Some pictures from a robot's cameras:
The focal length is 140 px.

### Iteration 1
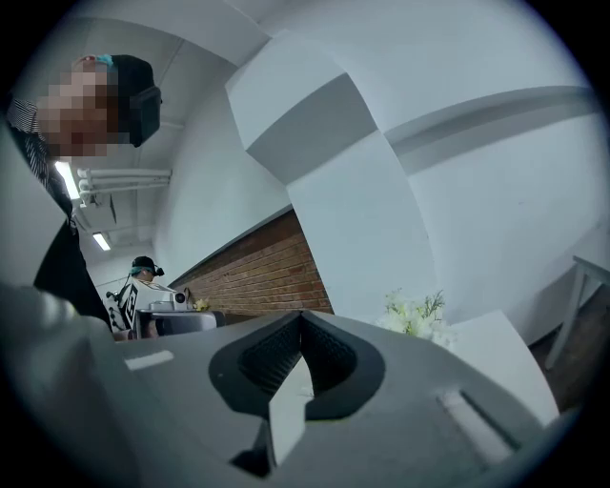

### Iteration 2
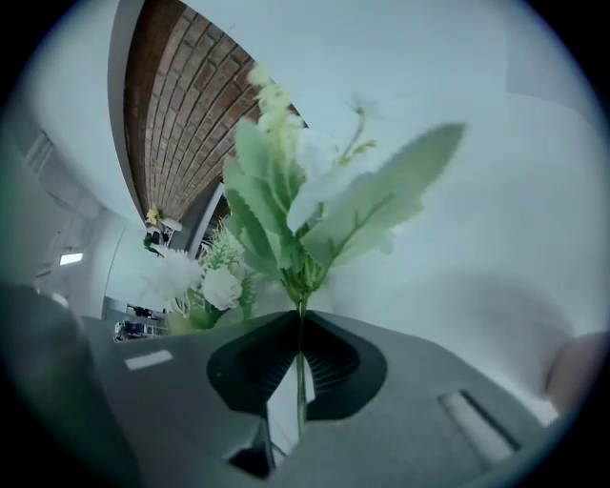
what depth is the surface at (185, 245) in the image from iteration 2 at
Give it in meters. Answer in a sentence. The range from the camera to the surface at (185, 245) in the image from iteration 2 is 0.672 meters.
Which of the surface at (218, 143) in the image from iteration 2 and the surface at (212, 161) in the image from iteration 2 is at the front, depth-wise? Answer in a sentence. When the surface at (218, 143) in the image from iteration 2 and the surface at (212, 161) in the image from iteration 2 are compared by distance to the camera, the closer is the surface at (218, 143) in the image from iteration 2.
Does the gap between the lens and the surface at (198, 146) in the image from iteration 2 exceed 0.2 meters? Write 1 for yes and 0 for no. 1
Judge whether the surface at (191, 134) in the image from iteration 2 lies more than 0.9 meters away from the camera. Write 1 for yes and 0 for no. 0
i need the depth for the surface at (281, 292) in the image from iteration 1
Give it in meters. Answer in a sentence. Relative to the camera, the surface at (281, 292) in the image from iteration 1 sits at a depth of 0.865 meters.
